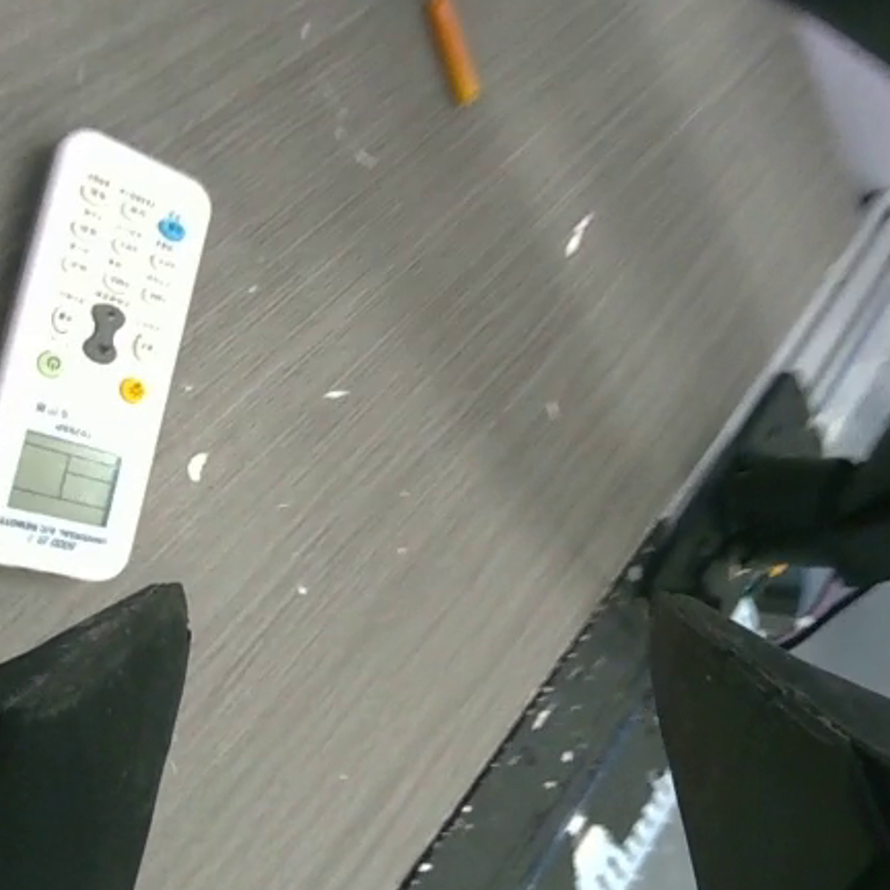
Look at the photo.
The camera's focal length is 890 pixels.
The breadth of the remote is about 4.8 centimeters.
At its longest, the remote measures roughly 13.0 centimeters.
